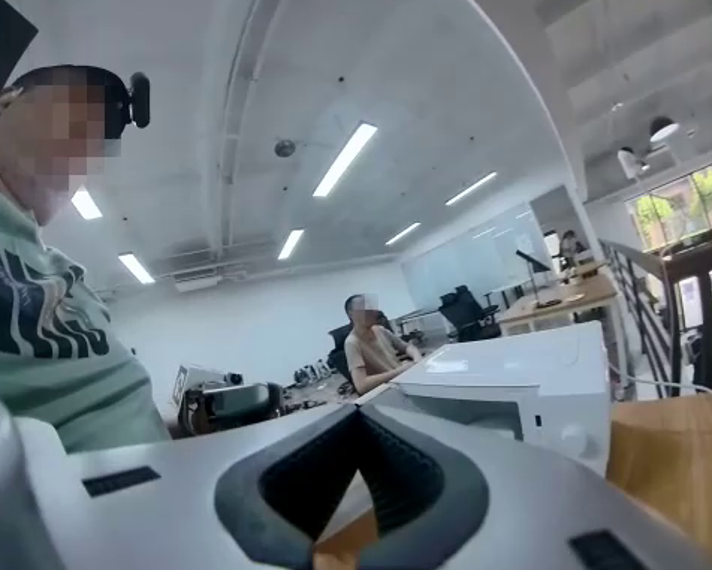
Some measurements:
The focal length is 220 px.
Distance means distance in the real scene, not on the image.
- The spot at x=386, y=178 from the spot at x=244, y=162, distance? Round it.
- 9 ft
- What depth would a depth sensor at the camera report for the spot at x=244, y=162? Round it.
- 9 ft
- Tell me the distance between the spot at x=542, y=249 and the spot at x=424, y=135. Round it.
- 10 ft
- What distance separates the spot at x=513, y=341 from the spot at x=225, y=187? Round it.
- 11 ft
